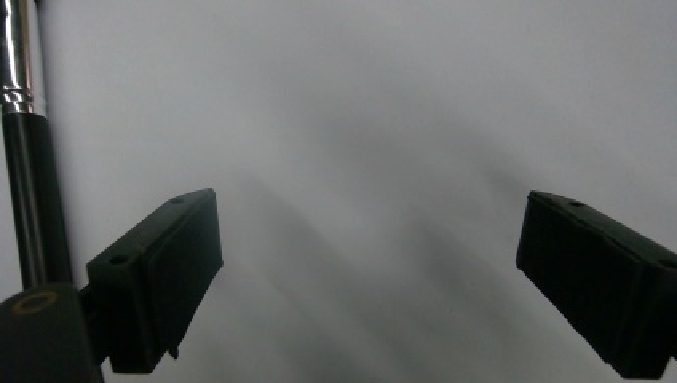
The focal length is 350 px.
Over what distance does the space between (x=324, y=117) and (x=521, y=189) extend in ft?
0.250

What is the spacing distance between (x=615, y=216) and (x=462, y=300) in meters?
0.064

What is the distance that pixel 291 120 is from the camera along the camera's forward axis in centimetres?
12.8

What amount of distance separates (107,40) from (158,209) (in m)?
0.092

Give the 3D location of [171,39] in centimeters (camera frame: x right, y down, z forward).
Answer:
(-6.3, -5.9, 13.2)

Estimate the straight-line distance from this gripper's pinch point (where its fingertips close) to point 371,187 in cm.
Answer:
1.6

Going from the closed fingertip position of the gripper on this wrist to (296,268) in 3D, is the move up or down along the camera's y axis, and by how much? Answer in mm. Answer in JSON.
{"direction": "down", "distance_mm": 18}

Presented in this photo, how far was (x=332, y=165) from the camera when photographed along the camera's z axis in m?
0.126

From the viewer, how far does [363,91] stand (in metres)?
0.129

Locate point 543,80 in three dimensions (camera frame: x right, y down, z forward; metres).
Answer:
(0.079, -0.043, 0.131)

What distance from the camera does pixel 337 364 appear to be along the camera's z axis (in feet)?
0.383

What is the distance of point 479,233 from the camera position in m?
0.123

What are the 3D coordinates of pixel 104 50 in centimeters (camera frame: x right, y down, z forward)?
(-8.8, -5.4, 13.1)

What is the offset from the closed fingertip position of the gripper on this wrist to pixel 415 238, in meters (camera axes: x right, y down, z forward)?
(0.019, 0.008, 0.010)

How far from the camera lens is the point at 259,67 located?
13.0 cm

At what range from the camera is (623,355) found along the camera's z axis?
0.064 metres

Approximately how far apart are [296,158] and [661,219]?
0.133 meters

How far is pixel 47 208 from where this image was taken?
11.4cm

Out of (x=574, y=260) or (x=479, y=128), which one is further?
(x=479, y=128)

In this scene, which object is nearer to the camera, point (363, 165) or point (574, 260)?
point (574, 260)

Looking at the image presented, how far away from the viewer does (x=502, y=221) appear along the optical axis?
12.3 centimetres

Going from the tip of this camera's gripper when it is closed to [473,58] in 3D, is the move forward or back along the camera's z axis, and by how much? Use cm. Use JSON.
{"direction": "forward", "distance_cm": 1.9}

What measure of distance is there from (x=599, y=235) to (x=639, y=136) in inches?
3.58
